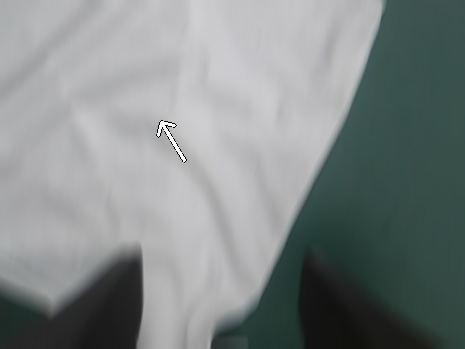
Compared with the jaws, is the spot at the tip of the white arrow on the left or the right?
left

